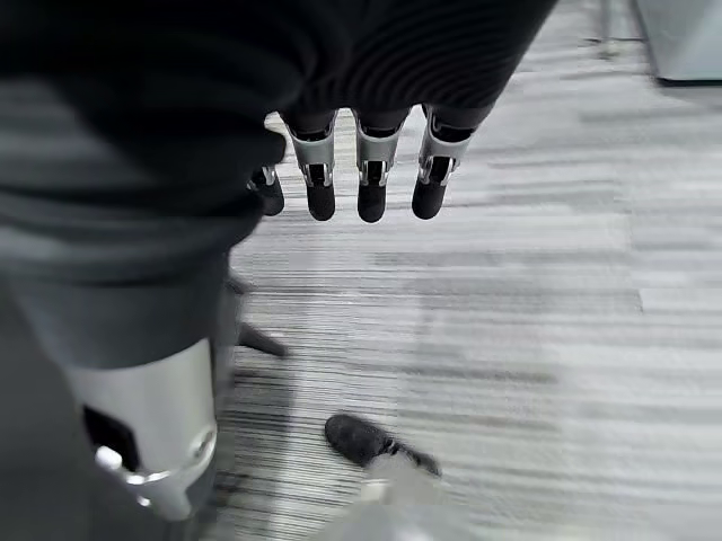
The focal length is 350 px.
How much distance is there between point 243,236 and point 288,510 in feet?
1.996

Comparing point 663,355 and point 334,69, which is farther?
point 663,355

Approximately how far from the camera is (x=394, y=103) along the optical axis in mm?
89

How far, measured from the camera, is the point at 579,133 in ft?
2.187

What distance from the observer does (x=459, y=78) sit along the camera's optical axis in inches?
3.30

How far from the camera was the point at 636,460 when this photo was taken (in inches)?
18.72

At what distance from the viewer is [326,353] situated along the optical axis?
0.633 m

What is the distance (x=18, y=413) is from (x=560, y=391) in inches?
23.70

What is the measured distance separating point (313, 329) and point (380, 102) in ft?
1.918

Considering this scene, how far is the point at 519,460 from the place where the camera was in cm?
50.6

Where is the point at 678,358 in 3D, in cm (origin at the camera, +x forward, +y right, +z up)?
(50.6, 47.8, -10.4)

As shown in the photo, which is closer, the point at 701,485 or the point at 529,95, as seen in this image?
the point at 701,485

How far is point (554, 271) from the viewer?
1.932ft

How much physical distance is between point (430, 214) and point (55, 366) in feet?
0.769

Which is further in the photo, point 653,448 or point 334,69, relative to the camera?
point 653,448

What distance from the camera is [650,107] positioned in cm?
65.2

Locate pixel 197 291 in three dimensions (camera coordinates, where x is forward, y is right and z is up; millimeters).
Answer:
(68, -28, -1)

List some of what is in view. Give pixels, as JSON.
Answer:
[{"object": "grey striped floor", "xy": [530, 271]}]
